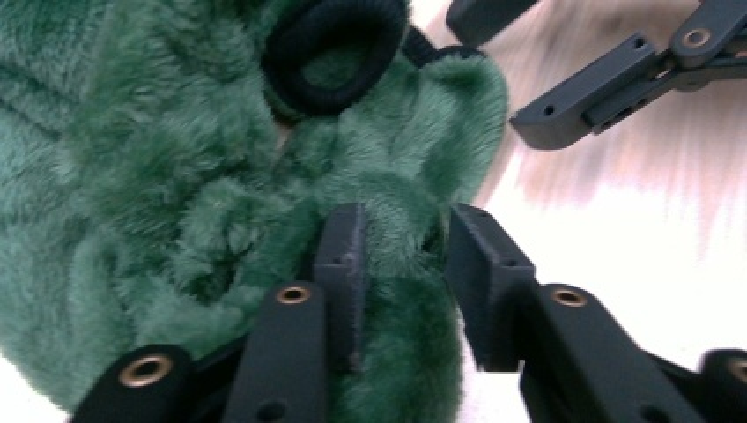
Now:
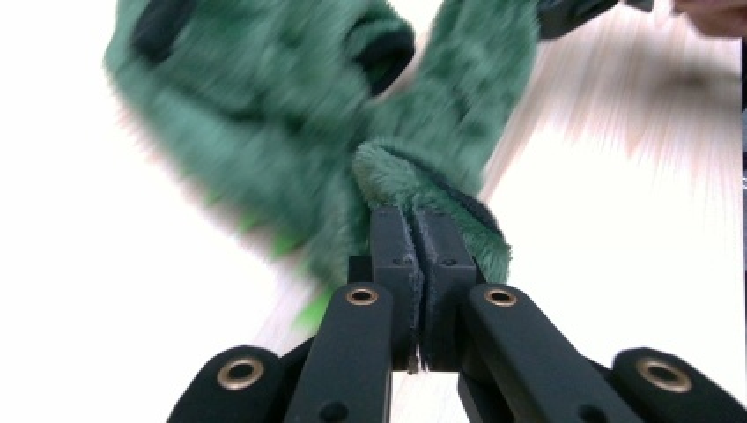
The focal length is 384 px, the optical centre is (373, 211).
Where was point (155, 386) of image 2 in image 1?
out of view
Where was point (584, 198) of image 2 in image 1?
[658, 192]
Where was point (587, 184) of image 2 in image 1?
[661, 170]
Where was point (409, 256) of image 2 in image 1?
on the gripper
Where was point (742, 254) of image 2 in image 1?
out of view
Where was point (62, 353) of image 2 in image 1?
out of view
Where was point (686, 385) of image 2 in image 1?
on the gripper
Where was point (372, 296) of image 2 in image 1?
on the gripper
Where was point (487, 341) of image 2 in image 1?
on the gripper
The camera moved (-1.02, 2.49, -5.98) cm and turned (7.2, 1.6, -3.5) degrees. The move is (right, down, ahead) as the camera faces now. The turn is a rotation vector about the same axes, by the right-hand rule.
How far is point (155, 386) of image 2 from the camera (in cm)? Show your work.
Match in image 1: out of view, so can't triangulate
Depth by eye: about 13.9 cm
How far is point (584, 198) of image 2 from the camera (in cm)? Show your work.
Match in image 1: (658, 192)
Lens distortion: small
Corrected for the turn = (658, 192) rotated by (-7.2, -1.6, 3.5) degrees = (642, 257)
Parallax in y = 257 - 198 = 59 px
Pixels from centre = 257 - 211 = 46 px
Depth = (focal length * move down - pixels from centre * move ahead) / parallax = (384 * 2.49 - 46 * (-5.98)) / 59 = (956.16 - (-275.08)) / 59 = 1231.24 / 59 = 20.9 cm
